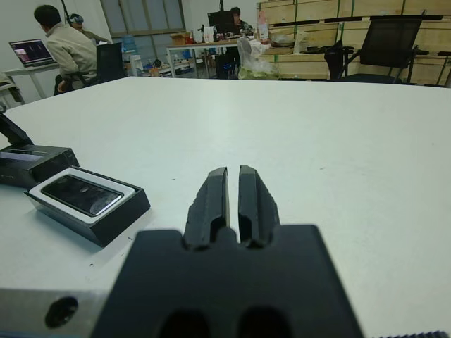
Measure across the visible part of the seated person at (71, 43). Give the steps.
Physical size ≈ 36.8 cm
Edge pixels: (49, 50), (89, 39)
Apparent size = √((89 − 49)² + (50 − 39)²) = 41 px
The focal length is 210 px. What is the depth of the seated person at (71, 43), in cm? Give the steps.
Distance = focal length × physical size ÷ apparent size = 210 × 36.8 ÷ 41 = 188.5 cm
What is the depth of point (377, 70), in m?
1.973
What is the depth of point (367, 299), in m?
0.114
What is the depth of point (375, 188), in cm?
18.7
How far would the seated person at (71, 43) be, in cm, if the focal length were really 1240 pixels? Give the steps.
Distance = focal length × physical size ÷ apparent size = 1240 × 36.8 ÷ 41 = 1113.0 cm
